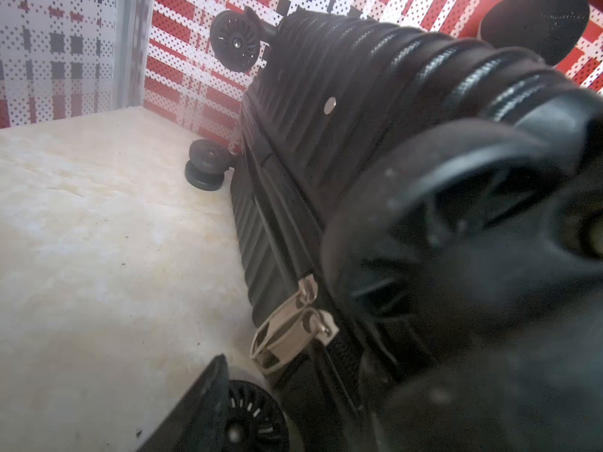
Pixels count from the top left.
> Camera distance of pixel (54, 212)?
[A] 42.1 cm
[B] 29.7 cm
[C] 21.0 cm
C
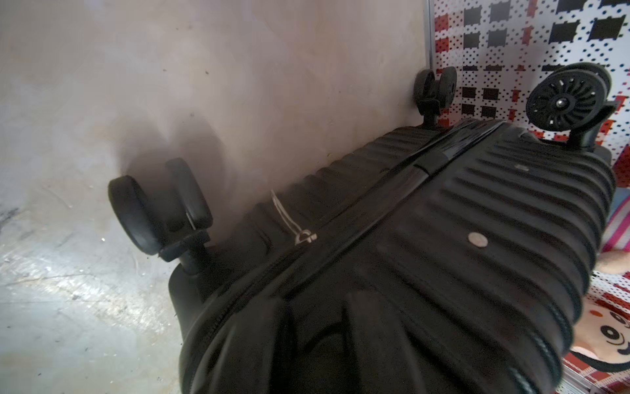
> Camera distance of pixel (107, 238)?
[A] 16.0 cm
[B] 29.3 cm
A
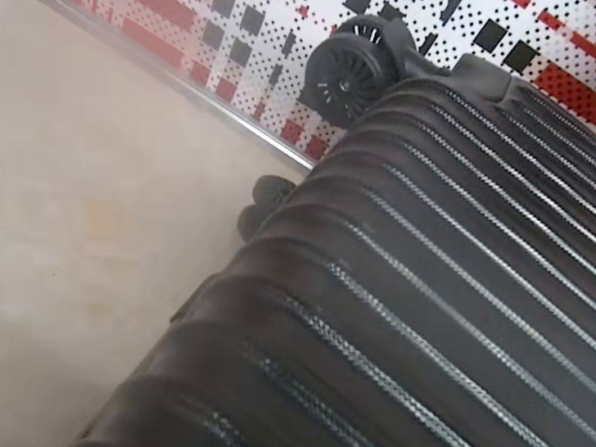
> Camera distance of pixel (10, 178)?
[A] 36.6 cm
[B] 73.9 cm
A
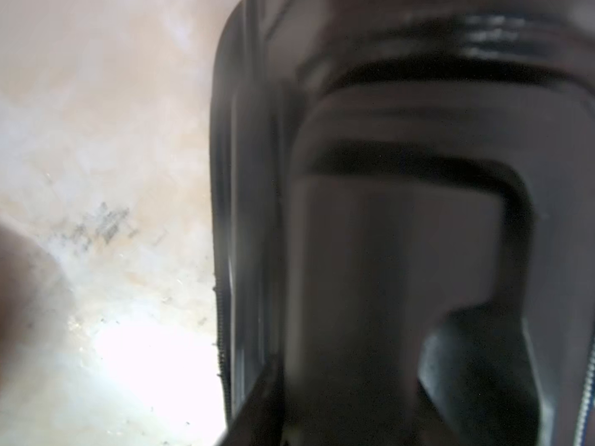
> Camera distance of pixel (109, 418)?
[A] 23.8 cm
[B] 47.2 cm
A
